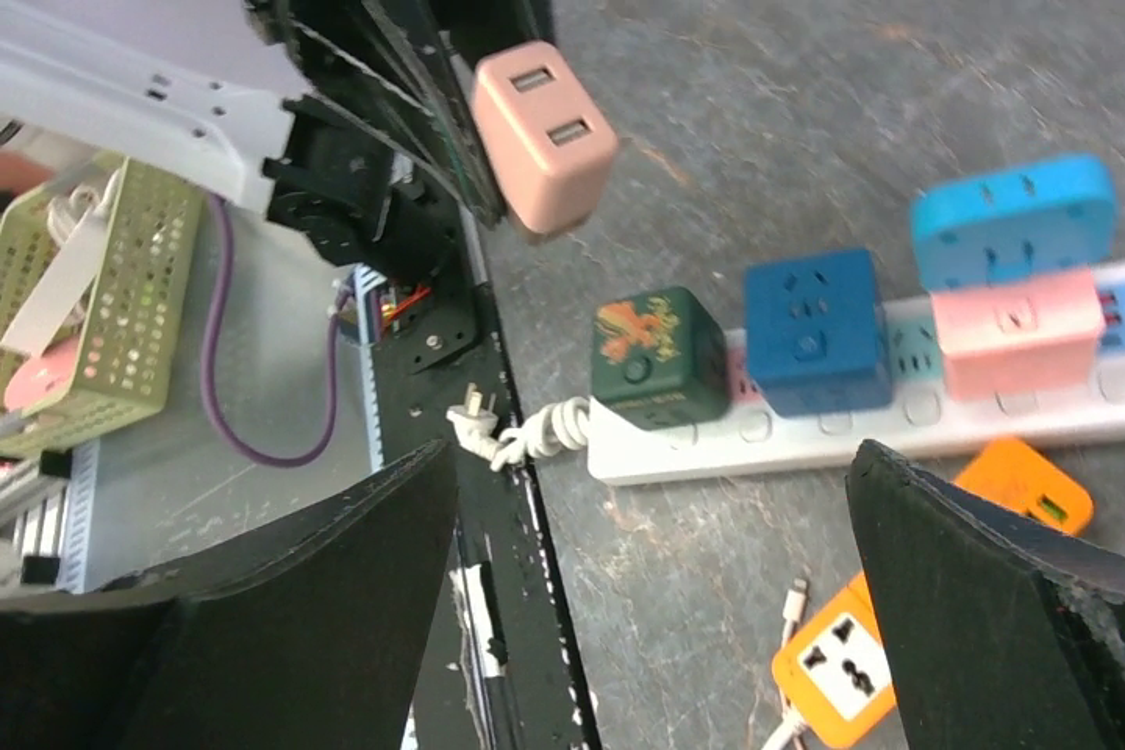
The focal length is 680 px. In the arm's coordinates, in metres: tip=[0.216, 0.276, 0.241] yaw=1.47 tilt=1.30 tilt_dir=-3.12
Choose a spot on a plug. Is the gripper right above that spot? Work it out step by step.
Plug: at (544, 132)
Spot straight below the gripper: (831, 567)
Error right in the picture ≈ -0.026 m
Error up in the picture ≈ 0.088 m
Picture right, in the arm's axes = (cos(yaw), sin(yaw)) = (cos(1.47), sin(1.47)) = (0.101, 0.995)
Picture up, in the arm's axes = (-sin(yaw), cos(yaw)) = (-0.995, 0.101)
Move = error right * picture right + error up * picture up = -0.026 * (0.101, 0.995) + 0.088 * (-0.995, 0.101) = (-0.090, -0.017) m
Target = tip + move = (0.216, 0.276) + (-0.090, -0.017) = (0.126, 0.259) m
Distance to move = sqrt((-0.090)^2 + (-0.017)^2) = 0.092 m
Lined up (within 0.02 m)? 0.092 >= 0.02, so no
